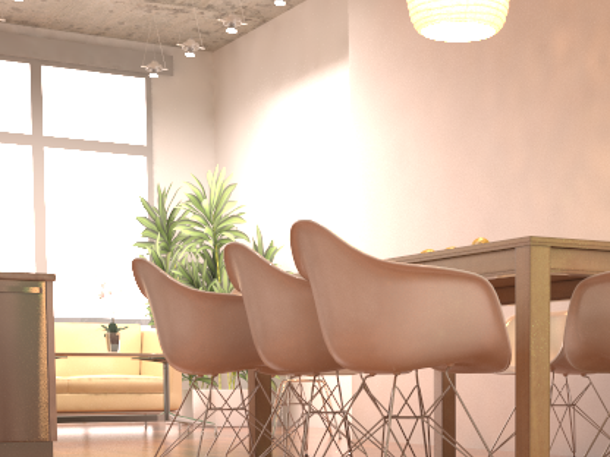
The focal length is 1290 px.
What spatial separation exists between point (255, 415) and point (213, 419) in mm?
5018

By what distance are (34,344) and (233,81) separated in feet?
20.0

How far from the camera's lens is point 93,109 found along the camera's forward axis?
1203 cm

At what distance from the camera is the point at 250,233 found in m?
11.7

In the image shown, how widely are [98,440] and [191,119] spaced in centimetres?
464

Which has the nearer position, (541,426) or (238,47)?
(541,426)

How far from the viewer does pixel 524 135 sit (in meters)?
6.87

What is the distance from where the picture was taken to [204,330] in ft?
16.5

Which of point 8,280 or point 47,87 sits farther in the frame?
point 47,87

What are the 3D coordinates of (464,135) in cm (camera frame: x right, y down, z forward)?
(89, -51, 738)

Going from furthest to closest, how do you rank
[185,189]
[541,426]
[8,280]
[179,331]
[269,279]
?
[185,189]
[8,280]
[179,331]
[269,279]
[541,426]

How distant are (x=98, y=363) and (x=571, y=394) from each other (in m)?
5.06

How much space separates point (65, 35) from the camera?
1200cm

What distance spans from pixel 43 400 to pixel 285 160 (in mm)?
5099

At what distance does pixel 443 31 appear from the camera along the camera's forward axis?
18.1 ft

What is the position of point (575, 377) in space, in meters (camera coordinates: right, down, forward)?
(1.34, 0.72, 6.33)

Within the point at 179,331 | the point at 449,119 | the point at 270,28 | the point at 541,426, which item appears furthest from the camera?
the point at 270,28

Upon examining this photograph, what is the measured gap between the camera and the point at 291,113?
36.3ft

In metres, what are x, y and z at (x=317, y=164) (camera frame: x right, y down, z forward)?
(0.11, -0.49, 10.59)

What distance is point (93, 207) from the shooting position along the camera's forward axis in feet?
39.1

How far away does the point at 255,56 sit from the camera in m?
11.7

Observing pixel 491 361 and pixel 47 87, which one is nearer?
pixel 491 361

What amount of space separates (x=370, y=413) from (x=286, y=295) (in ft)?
12.7
